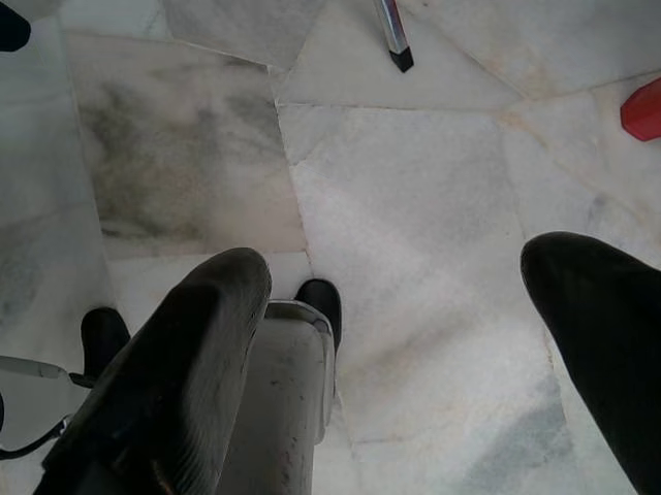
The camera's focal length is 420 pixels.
Estimate the real-world distance between the point at x=109, y=218 and the point at x=489, y=158. (Unit: meters)
=> 0.573
How far is the point at x=489, y=158 from me, looking through this camera (meters)?
=> 0.610
From the camera, how far is the point at x=530, y=23 (meters)?
=> 0.605
Along the camera's optical axis, how much farther is the point at x=555, y=454 than the point at x=608, y=267 (meters)?
=> 0.533
Camera distance of the point at x=333, y=182 (meters)?
=> 0.616
